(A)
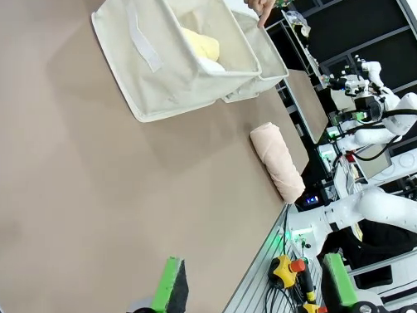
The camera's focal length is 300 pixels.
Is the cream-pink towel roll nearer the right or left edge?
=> Right
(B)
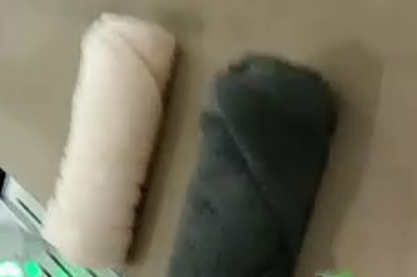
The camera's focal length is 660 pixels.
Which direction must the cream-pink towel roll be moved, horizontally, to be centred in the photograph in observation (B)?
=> Right
